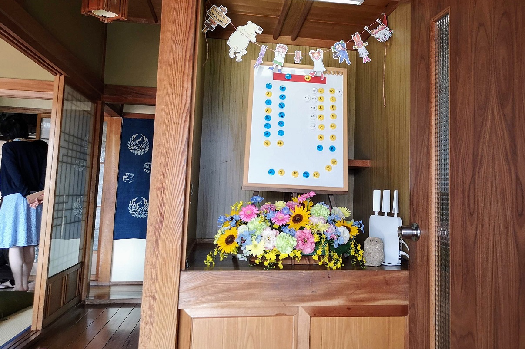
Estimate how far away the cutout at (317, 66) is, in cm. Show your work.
Endpoints: (320, 49), (321, 79)
True size ≈ 13.8 cm
Size in the image = √((321 − 320)² + (79 − 49)²) = 30 px
Focal length ≈ 500 px
Distance = focal length × true size / size in the image = 500 × 13.8 / 30 = 230.0 cm
